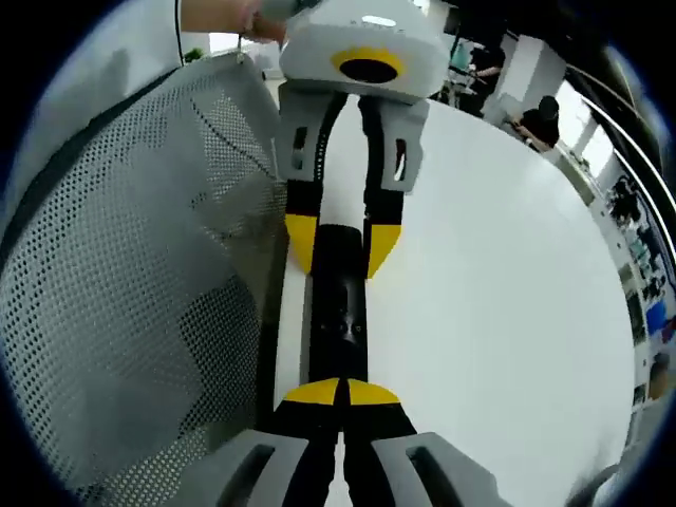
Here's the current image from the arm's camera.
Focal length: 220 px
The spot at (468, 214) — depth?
23 cm
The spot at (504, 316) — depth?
17 cm
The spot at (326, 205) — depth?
21 cm
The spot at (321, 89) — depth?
10 cm
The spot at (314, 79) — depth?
9 cm
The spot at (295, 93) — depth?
10 cm
